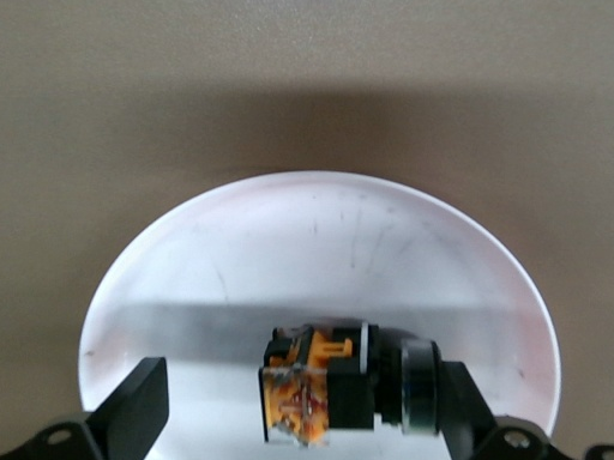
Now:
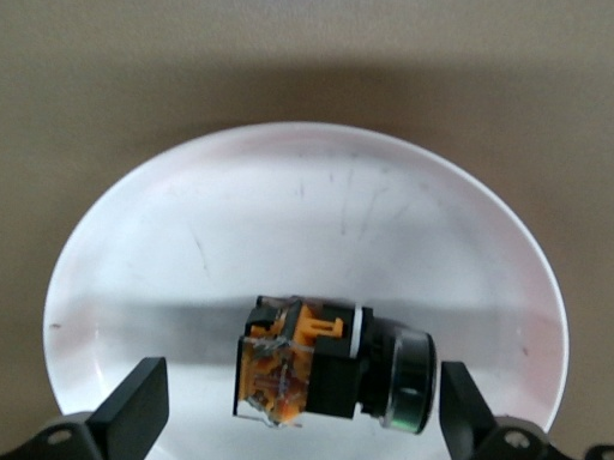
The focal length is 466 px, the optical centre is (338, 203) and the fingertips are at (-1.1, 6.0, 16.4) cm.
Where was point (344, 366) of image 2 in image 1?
[356, 382]
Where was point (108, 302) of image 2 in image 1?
[137, 331]
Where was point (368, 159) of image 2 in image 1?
[376, 200]
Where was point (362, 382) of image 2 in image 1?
[376, 394]
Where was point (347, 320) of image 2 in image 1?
[355, 339]
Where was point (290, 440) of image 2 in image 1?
[314, 457]
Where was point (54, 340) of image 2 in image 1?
[88, 367]
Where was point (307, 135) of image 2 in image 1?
[320, 181]
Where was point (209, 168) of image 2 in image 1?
[230, 209]
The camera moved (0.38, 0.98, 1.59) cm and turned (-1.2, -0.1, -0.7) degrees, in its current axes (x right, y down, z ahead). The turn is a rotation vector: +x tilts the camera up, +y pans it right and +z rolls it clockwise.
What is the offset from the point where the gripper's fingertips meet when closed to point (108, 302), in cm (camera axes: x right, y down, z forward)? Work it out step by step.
Match in image 1: (137, 331)
Lens distortion: small
With the camera's turn undone = (137, 331) rotated by (1.2, 0.1, 0.7) degrees = (138, 318)
Parallax in x = 138 − 108 = 30 px
Pixels from centre = 138 − 338 = -200 px
Depth = (focal length × move right − pixels from centre × move ahead) / parallax = (466 × 0.38 − (-200) × 1.59) / 30 = (177.08 − (-318)) / 30 = 495.08 / 30 = 16.5 cm
Right of the camera = (x − centre x) × depth / focal length = (108 − 338) × 16.5 / 466 = -8.1 cm
Down from the camera = (y − centre y) × depth / focal length = (302 − 203) × 16.5 / 466 = 3.5 cm
From the fingertips = (right, down, depth) − fingertips = (-8.1, 3.5, 16.5) − (-1.1, 6.0, 16.4) = (-7.0, -2.5, 0.1) cm
Between the fingers? no
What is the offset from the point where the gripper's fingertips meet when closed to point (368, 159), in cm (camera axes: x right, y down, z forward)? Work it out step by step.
Match in image 1: (376, 200)
Lens distortion: small
With the camera's turn undone = (376, 200) rotated by (1.2, 0.1, 0.7) degrees = (377, 191)
Parallax in y = 191 − 159 = 32 px
Pixels from centre = 191 − 203 = -12 px
Depth = (focal length × move down − pixels from centre × move ahead) / parallax = (466 × 0.98 − (-12) × 1.59) / 32 = (456.68 − (-19.08)) / 32 = 475.76 / 32 = 14.9 cm
Right of the camera = (x − centre x) × depth / focal length = (368 − 338) × 14.9 / 466 = 1.0 cm
Down from the camera = (y − centre y) × depth / focal length = (159 − 203) × 14.9 / 466 = -1.4 cm
From the fingertips = (right, down, depth) − fingertips = (1.0, -1.4, 14.9) − (-1.1, 6.0, 16.4) = (2.1, -7.4, -1.5) cm
Between the fingers? no
